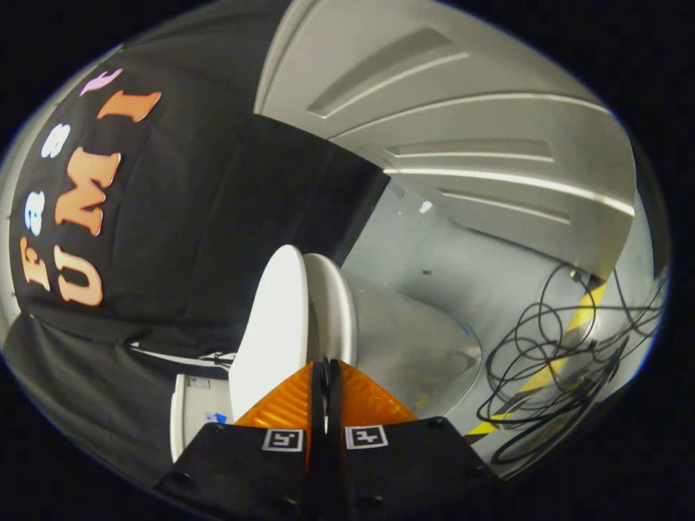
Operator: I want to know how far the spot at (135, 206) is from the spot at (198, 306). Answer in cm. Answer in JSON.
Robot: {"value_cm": 65.2}
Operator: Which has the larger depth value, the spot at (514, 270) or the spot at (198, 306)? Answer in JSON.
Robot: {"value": "spot at (198, 306)"}
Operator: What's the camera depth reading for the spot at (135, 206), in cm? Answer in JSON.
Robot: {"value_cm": 60.7}
